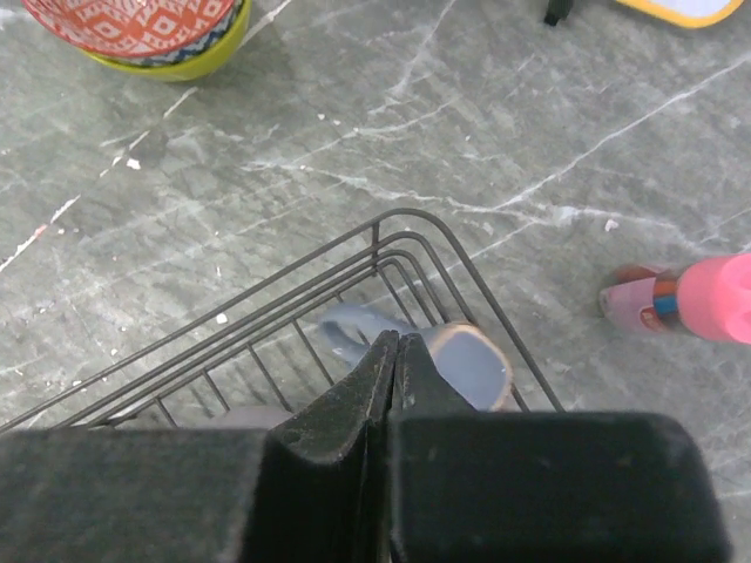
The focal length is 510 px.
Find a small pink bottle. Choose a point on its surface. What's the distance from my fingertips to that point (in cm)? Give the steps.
Where the fingertips would meet: pixel (401, 343), depth ≈ 14.9 cm
Small pink bottle: pixel (731, 299), depth ≈ 22.4 cm
Forward = object depth - fingertip depth = 22.4 - 14.9 = 7.5 cm
Right of the fingertips ≈ 14.4 cm
Down from the fingertips ≈ -1.0 cm
Straight-line distance = sqrt(forward^2 + right^2 + down^2) = sqrt(7.5^2 + 14.4^2 + (-1.0)^2) = 16.3 cm
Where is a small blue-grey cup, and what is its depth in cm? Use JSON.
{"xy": [468, 358], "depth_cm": 22.8}
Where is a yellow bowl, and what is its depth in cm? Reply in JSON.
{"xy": [202, 65], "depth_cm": 28.9}
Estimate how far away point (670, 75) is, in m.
0.360
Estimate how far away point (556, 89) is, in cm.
35.0
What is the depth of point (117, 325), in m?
0.316
